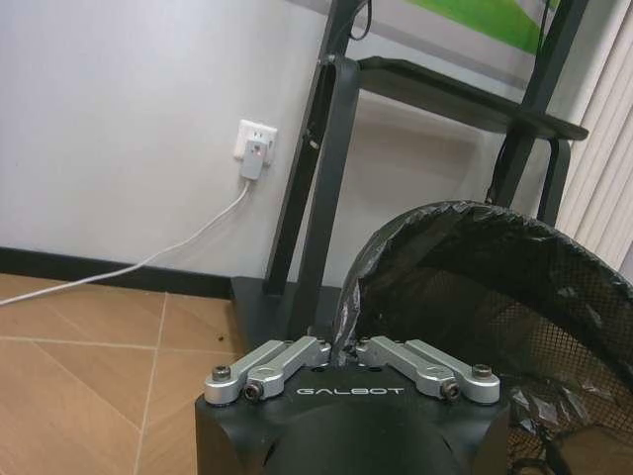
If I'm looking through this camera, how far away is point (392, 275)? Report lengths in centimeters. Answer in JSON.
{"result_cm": 25}

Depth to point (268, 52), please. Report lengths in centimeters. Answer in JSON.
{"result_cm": 83}

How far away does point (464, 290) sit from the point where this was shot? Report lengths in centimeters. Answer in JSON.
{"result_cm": 28}

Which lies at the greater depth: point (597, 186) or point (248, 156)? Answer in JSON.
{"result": "point (597, 186)"}

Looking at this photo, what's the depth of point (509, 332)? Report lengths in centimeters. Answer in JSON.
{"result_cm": 28}

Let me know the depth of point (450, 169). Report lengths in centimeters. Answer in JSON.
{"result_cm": 104}

